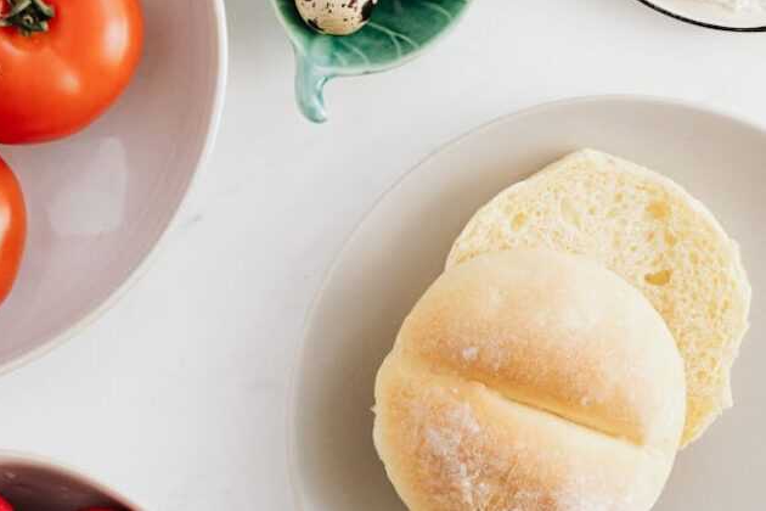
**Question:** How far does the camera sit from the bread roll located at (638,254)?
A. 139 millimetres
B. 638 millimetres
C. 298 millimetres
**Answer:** B. 638 millimetres

